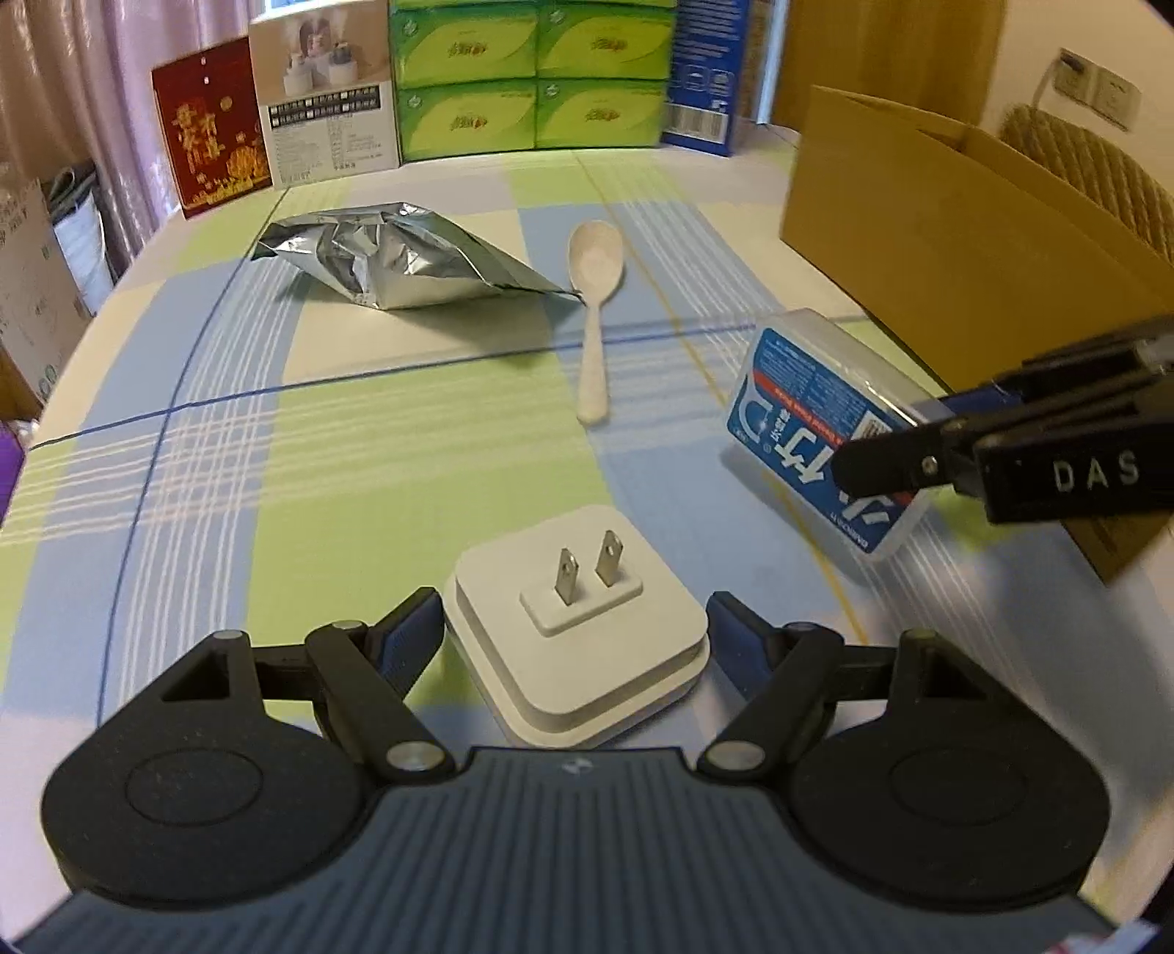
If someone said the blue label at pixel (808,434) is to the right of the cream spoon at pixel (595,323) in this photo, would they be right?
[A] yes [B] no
A
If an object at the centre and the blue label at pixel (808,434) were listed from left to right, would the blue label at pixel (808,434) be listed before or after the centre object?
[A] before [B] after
B
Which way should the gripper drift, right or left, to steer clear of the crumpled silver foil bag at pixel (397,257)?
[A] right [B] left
A
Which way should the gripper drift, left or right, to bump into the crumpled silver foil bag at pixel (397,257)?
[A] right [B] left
B
